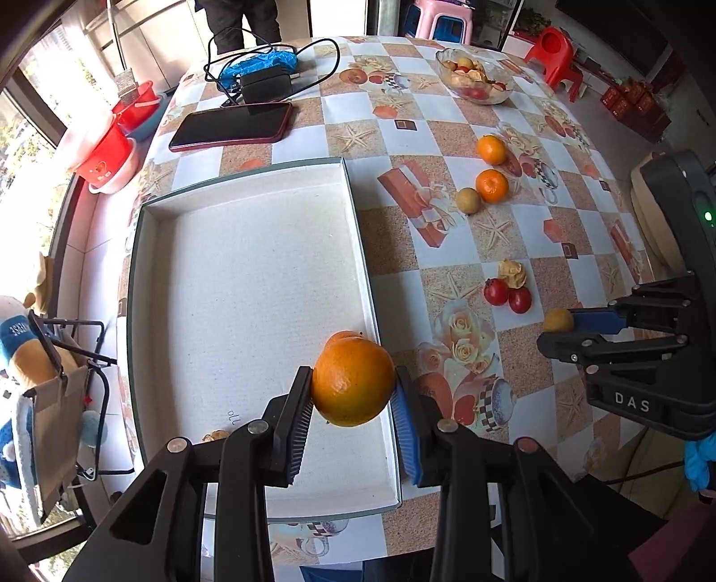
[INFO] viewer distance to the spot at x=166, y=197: 21.0 centimeters
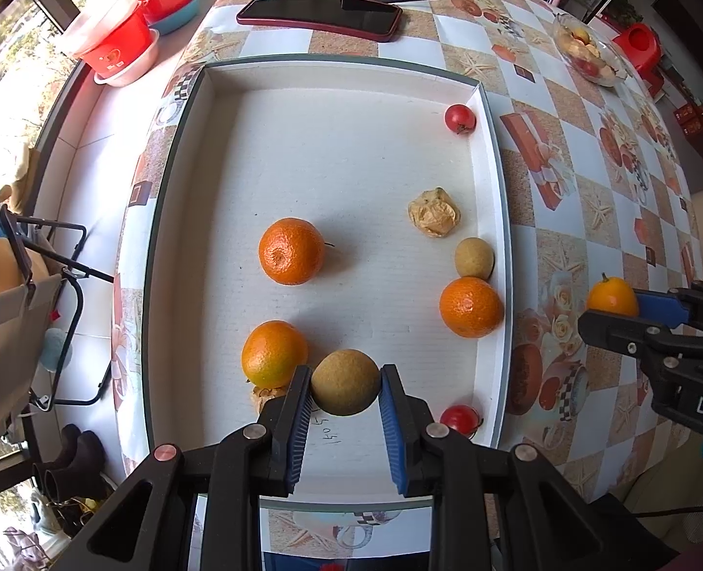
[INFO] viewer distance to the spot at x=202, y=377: 16.7 centimeters
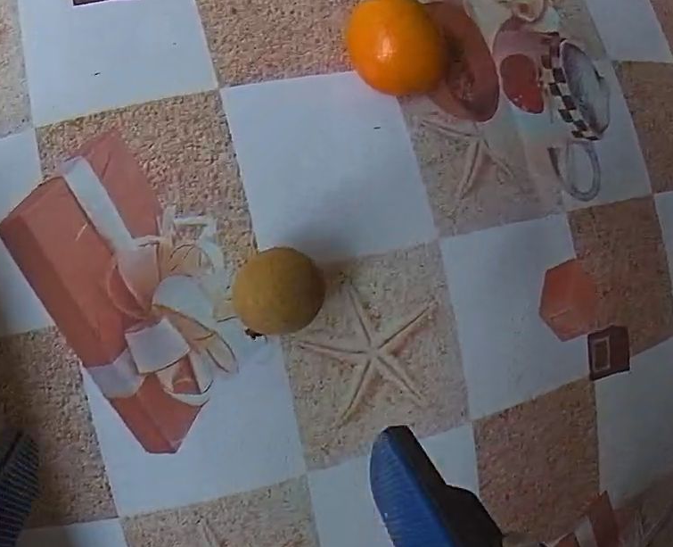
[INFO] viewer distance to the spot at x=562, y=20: 22.7 centimeters
